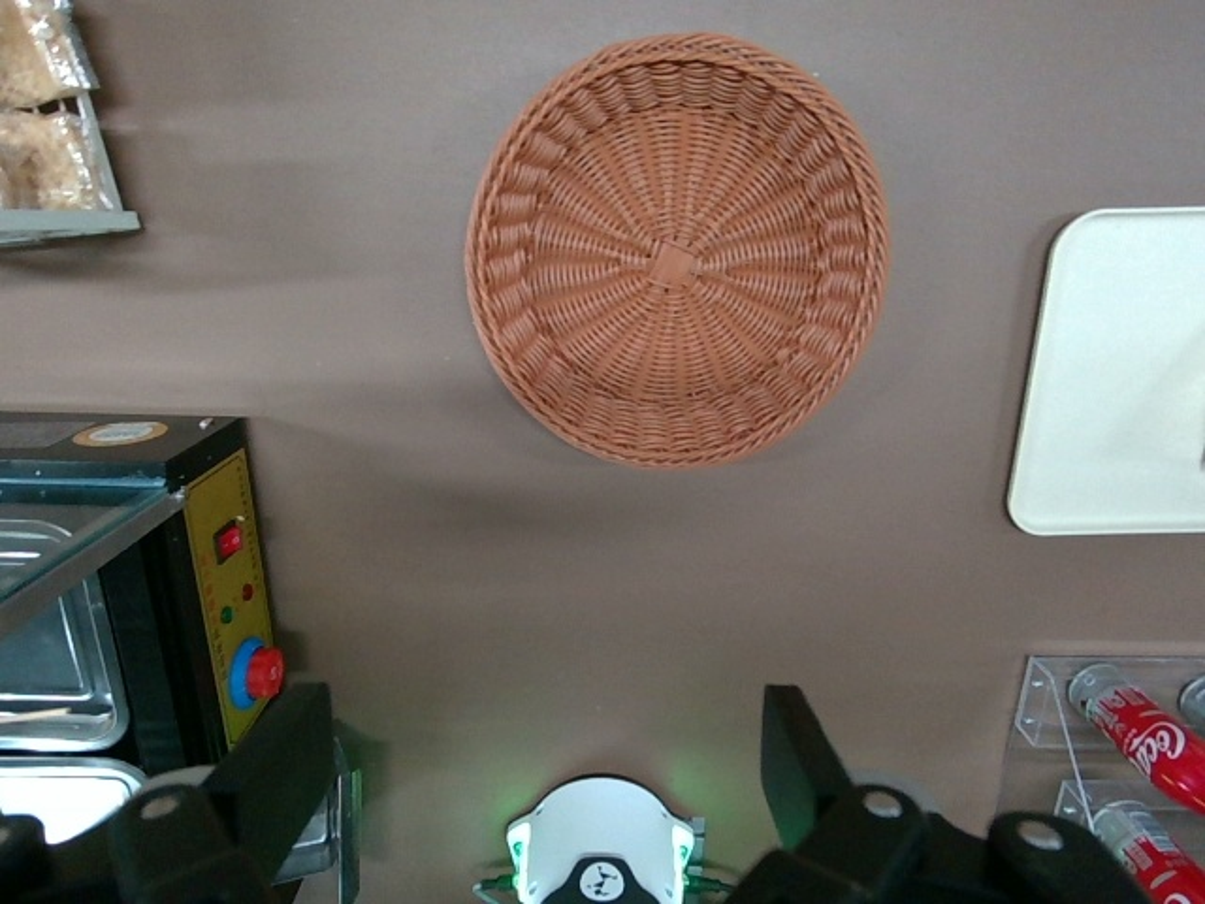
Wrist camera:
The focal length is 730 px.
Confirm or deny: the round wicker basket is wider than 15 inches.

No

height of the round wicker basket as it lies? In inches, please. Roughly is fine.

2

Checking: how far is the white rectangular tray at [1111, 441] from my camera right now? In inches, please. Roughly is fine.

24

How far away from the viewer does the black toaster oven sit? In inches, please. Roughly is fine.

21

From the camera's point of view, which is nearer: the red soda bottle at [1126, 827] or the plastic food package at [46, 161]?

plastic food package

